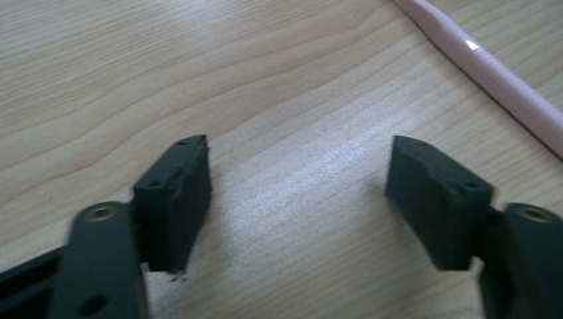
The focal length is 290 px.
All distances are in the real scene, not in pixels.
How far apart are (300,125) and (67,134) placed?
0.307ft

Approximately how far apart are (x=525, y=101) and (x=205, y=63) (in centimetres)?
13.9

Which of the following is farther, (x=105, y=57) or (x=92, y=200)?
(x=105, y=57)

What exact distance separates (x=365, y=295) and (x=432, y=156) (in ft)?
0.160

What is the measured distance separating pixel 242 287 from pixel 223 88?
0.261 ft

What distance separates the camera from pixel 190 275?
0.094 meters

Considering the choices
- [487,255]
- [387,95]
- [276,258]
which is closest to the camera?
[487,255]

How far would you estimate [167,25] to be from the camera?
139 mm

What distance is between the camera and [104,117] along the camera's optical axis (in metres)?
0.117

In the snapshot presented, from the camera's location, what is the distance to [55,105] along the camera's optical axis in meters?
0.119

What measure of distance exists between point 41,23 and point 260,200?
13.9 cm

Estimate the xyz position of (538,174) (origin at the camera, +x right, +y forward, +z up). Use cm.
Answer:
(10.0, 11.0, -0.6)

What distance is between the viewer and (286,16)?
0.143m

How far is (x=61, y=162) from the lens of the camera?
0.357 ft

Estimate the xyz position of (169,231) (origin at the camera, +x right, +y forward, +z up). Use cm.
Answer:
(-2.6, 6.6, -1.7)

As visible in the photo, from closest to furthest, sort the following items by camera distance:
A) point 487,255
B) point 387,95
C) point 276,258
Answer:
point 487,255 → point 276,258 → point 387,95

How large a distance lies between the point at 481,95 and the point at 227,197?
0.385 feet

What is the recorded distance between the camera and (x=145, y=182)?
67 millimetres

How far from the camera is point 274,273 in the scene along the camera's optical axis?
0.094 m

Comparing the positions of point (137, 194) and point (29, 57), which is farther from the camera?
point (29, 57)

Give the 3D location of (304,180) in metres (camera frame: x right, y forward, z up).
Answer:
(0.009, 0.108, -0.008)

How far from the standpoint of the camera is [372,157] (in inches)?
4.42
